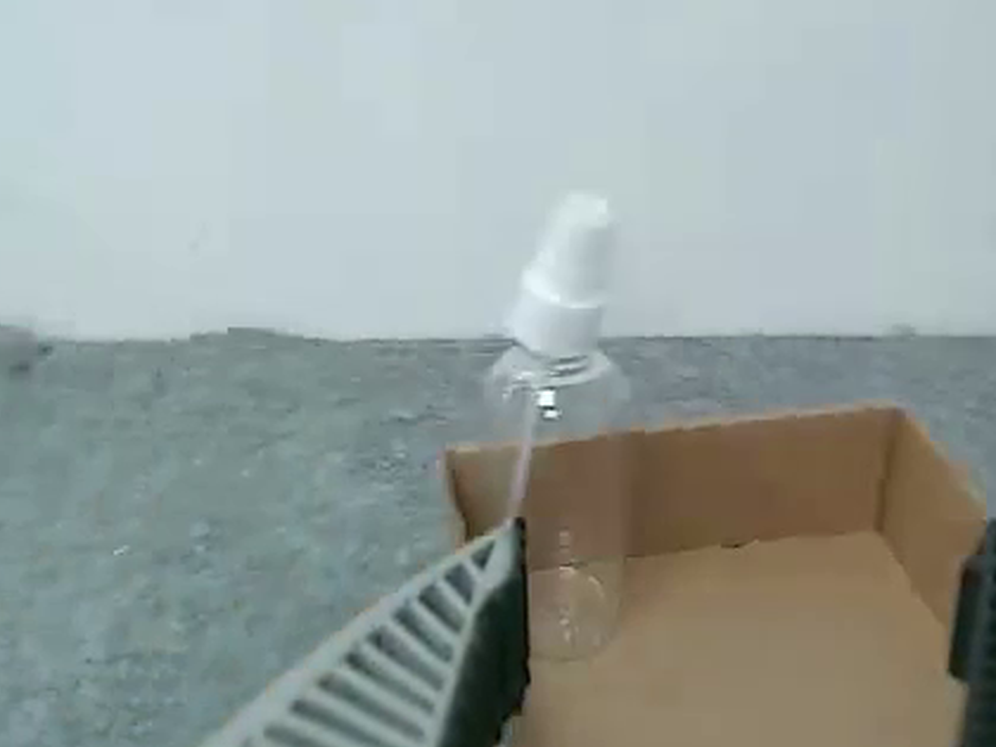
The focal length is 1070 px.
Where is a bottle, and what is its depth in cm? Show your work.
Position in the image: (553, 390)
Edge pixels: (492, 425), (617, 425)
Size in pixels = 617 - 492 = 125 px
Real size ~ 3.6 cm
Depth = focal length * real size / size in pixels = 1070 * 3.6 / 125 = 30.8 cm
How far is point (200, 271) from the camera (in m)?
0.474
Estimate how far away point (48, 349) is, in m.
0.473
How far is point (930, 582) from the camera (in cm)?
35.6
